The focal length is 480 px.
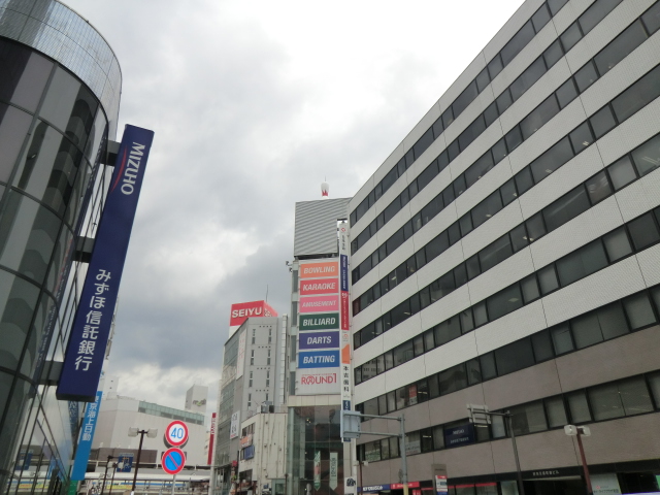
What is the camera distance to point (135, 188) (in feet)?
65.9

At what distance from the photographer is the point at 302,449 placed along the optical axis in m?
62.2

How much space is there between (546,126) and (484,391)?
54.7ft

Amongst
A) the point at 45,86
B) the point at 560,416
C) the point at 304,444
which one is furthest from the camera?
the point at 304,444

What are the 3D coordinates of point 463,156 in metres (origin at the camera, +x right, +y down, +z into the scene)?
(10.15, -6.94, 36.66)

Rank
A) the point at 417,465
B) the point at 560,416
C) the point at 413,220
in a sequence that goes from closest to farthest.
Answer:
1. the point at 560,416
2. the point at 417,465
3. the point at 413,220

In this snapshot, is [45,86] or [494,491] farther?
[494,491]

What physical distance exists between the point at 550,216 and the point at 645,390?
413 inches

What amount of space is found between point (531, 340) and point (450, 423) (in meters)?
9.07

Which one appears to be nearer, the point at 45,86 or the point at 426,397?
the point at 45,86

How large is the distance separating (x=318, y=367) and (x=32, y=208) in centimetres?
5327

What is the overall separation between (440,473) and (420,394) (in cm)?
1379

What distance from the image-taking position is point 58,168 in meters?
14.6

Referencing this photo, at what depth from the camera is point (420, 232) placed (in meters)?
40.2

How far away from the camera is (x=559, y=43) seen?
2947 cm

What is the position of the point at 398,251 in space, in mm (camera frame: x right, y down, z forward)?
(6103, 321, 42906)

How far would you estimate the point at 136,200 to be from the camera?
20.0 m

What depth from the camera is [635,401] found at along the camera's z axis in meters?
21.3

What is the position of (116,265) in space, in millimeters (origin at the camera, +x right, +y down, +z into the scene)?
(-8107, 684, 18266)

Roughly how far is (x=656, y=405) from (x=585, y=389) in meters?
3.36

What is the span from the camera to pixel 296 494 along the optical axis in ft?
200

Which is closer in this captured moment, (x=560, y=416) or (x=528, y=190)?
(x=560, y=416)

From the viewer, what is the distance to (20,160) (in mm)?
13516
